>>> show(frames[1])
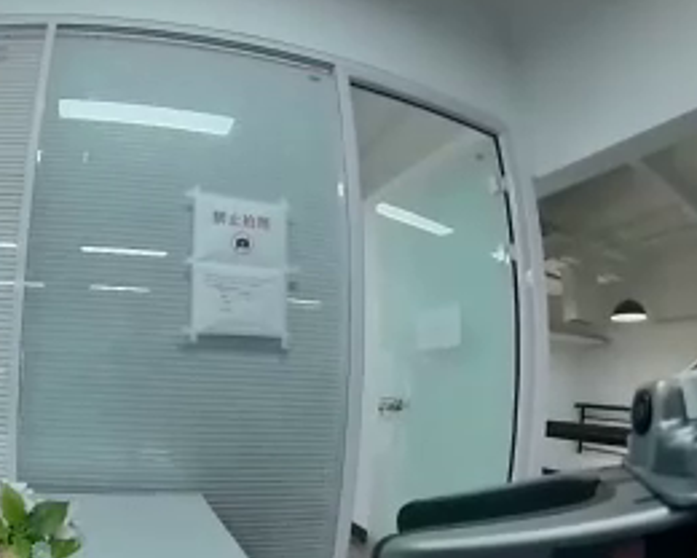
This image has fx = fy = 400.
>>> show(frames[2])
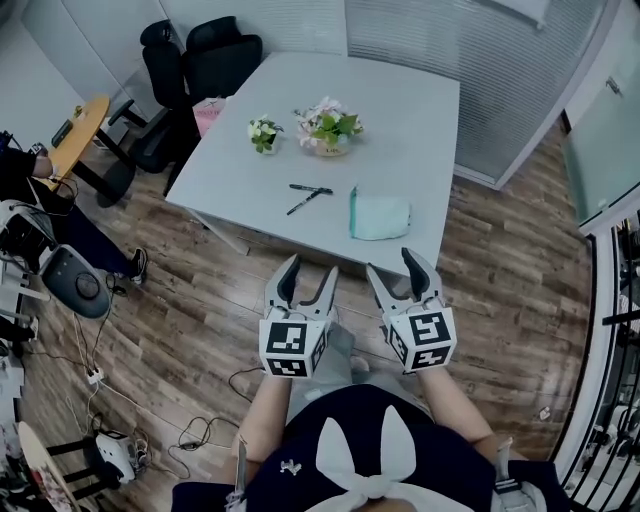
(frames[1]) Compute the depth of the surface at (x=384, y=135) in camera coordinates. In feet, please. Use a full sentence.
Relative to the camera, the surface at (x=384, y=135) sits at a depth of 6.4 ft.
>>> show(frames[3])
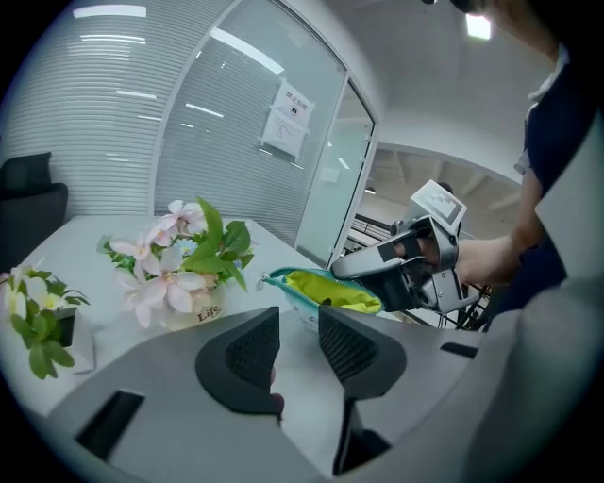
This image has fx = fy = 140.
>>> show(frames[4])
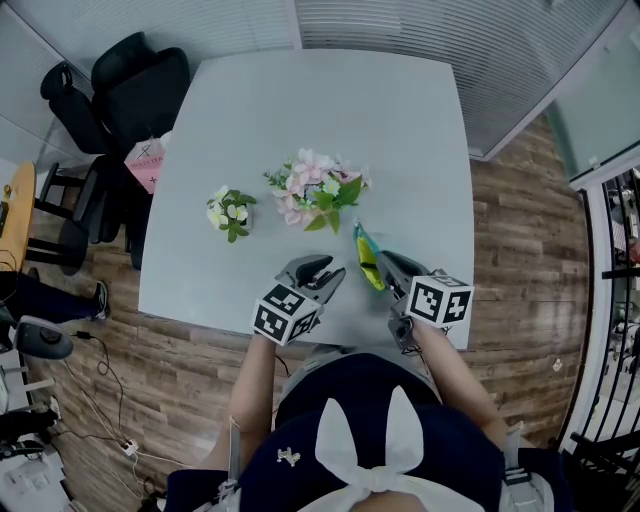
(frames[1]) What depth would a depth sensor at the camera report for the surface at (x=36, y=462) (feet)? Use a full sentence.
Along the camera's viewing axis, the surface at (x=36, y=462) is 2.7 ft out.
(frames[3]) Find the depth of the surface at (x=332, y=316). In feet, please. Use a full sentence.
Along the camera's viewing axis, the surface at (x=332, y=316) is 0.3 ft out.
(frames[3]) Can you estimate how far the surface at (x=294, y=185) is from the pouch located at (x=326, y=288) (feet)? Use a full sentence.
In the real scene, the pouch located at (x=326, y=288) and the surface at (x=294, y=185) are separated by 3.4 ft, point to point.
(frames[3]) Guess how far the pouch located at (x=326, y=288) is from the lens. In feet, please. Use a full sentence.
The distance between the lens and the pouch located at (x=326, y=288) is 0.6 ft.
